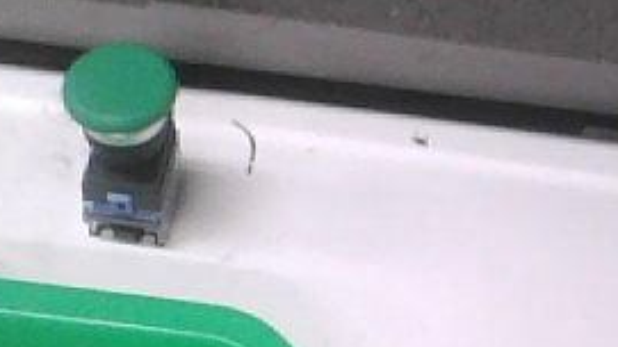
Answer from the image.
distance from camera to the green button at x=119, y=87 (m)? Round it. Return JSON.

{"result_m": 0.37}

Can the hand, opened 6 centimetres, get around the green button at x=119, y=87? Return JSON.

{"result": true}

